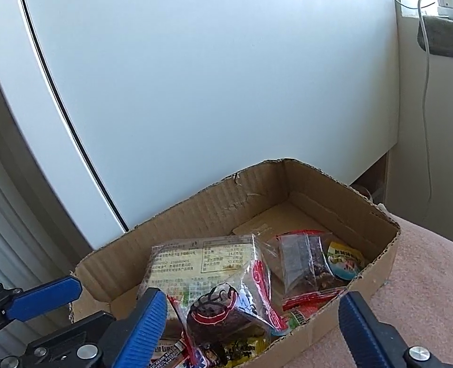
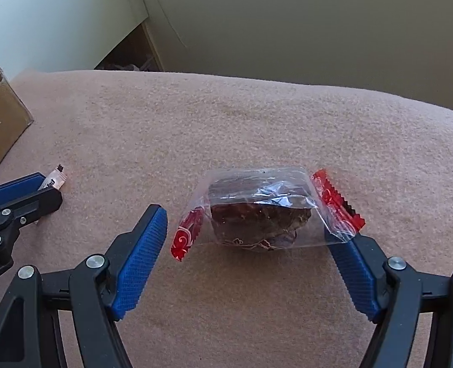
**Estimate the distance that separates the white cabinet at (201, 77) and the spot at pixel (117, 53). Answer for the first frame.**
approx. 0.091 meters

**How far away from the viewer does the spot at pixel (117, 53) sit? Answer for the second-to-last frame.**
approx. 0.229 meters

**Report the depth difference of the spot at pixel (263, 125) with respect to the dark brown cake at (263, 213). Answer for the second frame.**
approx. 0.064 meters

